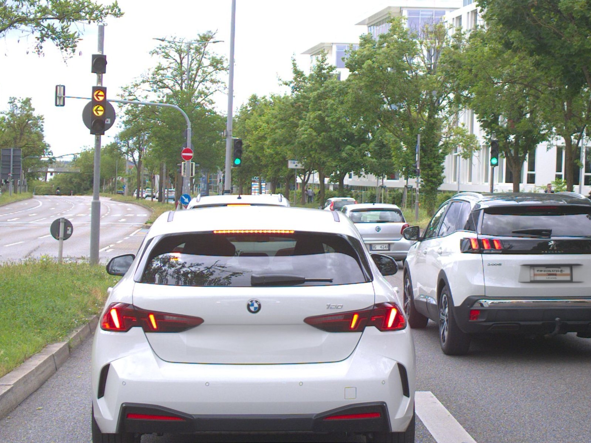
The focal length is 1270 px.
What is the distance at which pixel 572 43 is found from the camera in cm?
3187

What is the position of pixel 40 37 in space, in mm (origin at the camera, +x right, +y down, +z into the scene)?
(-3025, -2175, 14996)

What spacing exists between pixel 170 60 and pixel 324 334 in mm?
74198

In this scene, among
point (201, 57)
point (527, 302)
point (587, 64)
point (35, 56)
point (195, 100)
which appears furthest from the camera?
point (201, 57)

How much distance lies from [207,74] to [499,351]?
214ft

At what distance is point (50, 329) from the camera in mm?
12346

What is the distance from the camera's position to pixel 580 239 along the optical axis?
11.1 m

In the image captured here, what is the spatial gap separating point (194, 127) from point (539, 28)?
34239 mm

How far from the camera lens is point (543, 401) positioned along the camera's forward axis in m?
9.76

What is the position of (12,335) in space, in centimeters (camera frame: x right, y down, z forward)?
(-259, 103, 1154)

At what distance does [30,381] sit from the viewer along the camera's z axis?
951 centimetres

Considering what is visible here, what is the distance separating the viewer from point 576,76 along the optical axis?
111ft

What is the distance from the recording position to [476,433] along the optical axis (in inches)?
334

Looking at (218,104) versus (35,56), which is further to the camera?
(218,104)

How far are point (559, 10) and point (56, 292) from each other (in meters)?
21.6

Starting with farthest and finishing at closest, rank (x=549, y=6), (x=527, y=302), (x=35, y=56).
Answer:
1. (x=549, y=6)
2. (x=35, y=56)
3. (x=527, y=302)

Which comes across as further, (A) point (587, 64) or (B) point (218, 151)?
(B) point (218, 151)

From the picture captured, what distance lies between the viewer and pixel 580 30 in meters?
31.5

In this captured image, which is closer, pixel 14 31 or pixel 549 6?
pixel 14 31

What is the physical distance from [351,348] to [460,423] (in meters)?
2.51

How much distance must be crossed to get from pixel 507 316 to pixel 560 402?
5.28 ft

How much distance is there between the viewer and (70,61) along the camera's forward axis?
49.3 feet

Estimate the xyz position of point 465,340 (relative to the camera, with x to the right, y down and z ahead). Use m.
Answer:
(1.57, 1.10, 11.74)
